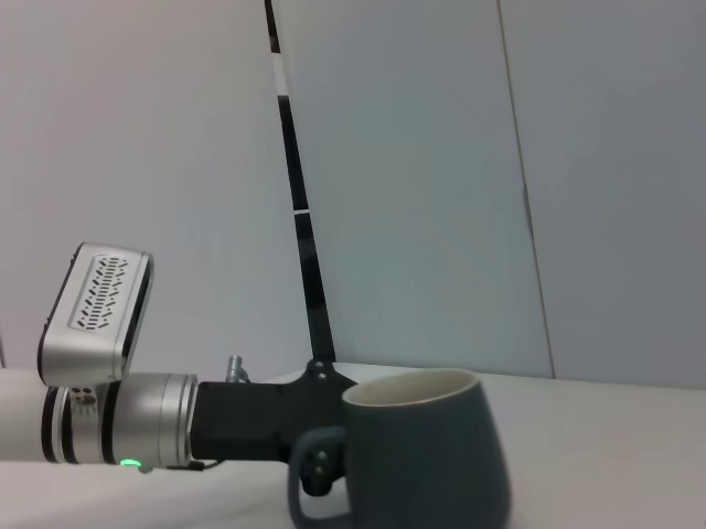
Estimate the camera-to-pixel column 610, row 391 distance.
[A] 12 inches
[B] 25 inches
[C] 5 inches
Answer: B
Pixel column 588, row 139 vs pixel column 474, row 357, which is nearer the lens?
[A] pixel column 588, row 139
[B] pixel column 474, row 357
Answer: A
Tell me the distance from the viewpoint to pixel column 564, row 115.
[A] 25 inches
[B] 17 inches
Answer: A
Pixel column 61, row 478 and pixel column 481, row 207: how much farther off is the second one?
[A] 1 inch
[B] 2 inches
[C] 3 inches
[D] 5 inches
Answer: D
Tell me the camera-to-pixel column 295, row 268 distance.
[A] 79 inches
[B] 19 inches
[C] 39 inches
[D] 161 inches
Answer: C
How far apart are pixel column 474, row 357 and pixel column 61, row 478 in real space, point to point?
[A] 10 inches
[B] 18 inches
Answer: B
